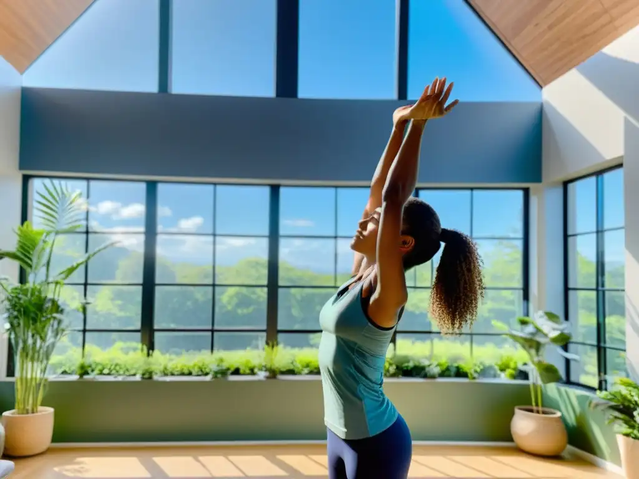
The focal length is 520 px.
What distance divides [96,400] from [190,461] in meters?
1.00

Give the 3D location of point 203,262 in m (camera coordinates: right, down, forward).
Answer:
(-1.05, 0.21, 4.72)

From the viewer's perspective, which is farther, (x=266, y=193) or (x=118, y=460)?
(x=266, y=193)

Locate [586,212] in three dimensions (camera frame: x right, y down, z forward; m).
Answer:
(2.23, -0.23, 4.34)

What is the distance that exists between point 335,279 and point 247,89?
1.96 metres

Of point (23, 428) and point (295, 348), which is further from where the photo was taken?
point (295, 348)

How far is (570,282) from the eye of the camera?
4512 mm

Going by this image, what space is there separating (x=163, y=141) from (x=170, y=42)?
0.98 metres

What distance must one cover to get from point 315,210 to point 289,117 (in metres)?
0.88

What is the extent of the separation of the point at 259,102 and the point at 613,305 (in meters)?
3.30

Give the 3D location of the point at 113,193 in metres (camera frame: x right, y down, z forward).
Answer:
(-1.86, -0.42, 4.68)

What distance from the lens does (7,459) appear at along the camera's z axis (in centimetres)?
384

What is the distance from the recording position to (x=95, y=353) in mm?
4535

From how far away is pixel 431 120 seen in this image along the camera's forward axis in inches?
179

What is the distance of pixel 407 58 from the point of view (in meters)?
4.84

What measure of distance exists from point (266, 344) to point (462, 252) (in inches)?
145

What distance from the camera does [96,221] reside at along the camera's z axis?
15.2 feet

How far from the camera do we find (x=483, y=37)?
15.7ft

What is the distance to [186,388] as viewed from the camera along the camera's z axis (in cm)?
432

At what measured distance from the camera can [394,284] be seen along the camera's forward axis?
1.14 meters

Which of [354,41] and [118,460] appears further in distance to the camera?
[354,41]
